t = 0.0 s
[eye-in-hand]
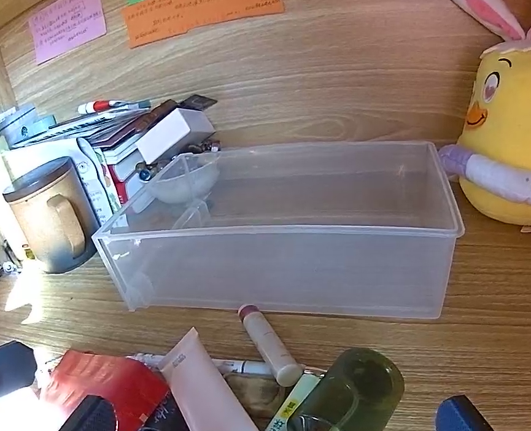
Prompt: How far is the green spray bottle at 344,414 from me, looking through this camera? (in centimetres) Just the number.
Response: 14.5

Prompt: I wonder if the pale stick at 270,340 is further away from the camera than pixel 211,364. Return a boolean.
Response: True

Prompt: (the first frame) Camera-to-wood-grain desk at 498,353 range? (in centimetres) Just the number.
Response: 19.7

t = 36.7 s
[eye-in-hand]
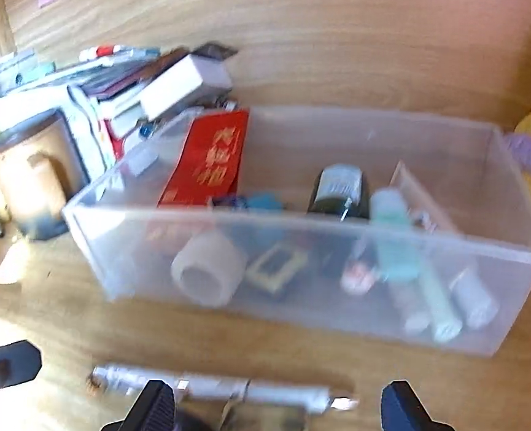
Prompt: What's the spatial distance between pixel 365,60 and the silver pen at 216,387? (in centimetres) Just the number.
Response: 32.7

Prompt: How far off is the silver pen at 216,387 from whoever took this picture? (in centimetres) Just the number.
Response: 16.8

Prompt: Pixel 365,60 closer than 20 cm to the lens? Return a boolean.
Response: False

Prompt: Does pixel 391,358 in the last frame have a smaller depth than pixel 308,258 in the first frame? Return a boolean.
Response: True

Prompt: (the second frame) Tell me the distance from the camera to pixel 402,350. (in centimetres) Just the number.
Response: 18.2

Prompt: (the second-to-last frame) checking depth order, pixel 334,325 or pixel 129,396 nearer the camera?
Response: pixel 129,396

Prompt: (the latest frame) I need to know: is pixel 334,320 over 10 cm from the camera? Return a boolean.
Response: True

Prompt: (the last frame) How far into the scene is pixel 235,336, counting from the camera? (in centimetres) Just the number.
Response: 20.7

